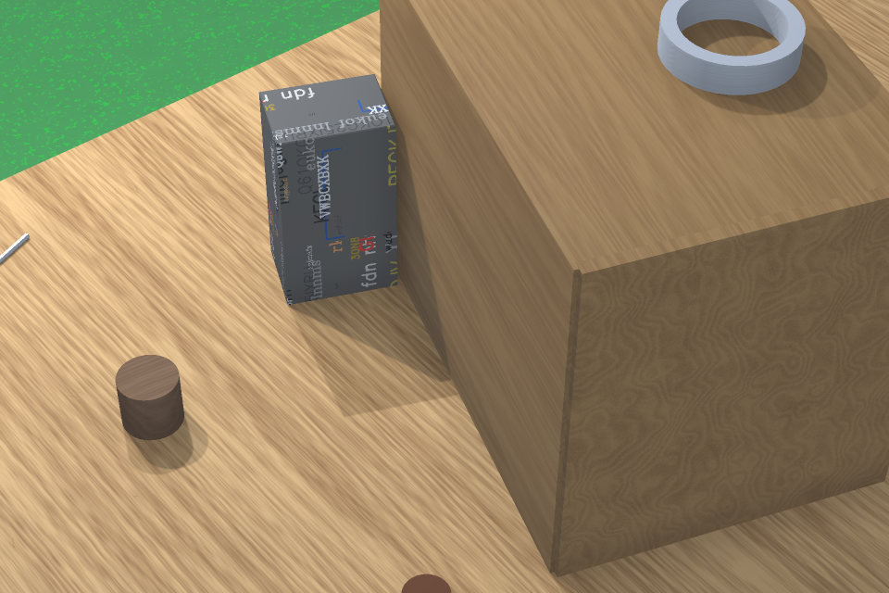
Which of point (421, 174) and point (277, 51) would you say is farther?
point (277, 51)

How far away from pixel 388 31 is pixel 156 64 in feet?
6.249

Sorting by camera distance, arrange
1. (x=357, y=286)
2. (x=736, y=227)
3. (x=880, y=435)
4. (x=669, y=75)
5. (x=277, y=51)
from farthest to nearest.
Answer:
1. (x=277, y=51)
2. (x=357, y=286)
3. (x=880, y=435)
4. (x=669, y=75)
5. (x=736, y=227)

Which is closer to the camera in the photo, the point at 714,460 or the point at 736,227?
the point at 736,227

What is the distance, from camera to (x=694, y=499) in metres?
1.295

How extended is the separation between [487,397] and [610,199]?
255 millimetres

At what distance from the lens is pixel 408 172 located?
1.414m

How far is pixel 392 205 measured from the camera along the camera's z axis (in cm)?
145.2

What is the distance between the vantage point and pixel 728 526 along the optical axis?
1.334 m

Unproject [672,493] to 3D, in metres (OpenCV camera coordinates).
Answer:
(0.159, 0.137, 1.281)

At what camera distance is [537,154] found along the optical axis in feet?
3.863

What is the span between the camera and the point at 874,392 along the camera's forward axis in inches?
50.61

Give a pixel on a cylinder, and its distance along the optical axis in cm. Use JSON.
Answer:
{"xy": [150, 397], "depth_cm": 136.2}

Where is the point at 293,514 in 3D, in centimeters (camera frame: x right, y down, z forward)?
(-11.0, 15.9, 133.9)

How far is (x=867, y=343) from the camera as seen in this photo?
1244mm

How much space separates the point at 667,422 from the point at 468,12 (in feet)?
1.048

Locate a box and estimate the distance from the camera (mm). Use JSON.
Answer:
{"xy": [331, 187], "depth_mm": 1423}

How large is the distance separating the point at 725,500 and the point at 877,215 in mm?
260

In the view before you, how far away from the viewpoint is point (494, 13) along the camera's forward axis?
128.9cm
